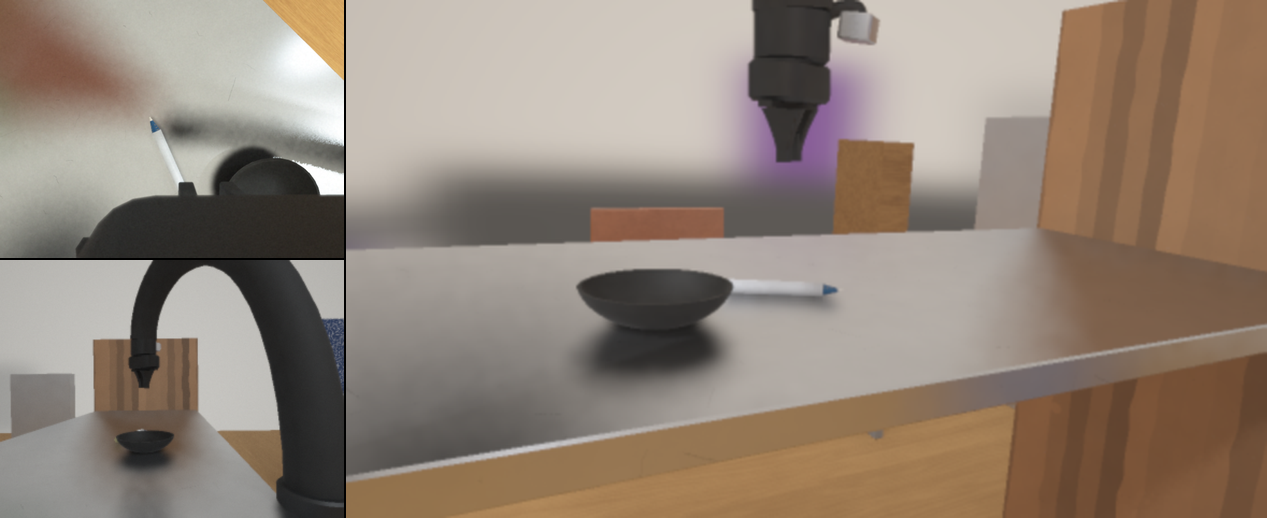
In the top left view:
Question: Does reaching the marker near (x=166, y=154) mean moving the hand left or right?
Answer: left

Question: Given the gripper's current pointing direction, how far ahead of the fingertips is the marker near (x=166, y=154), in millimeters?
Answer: 121 mm

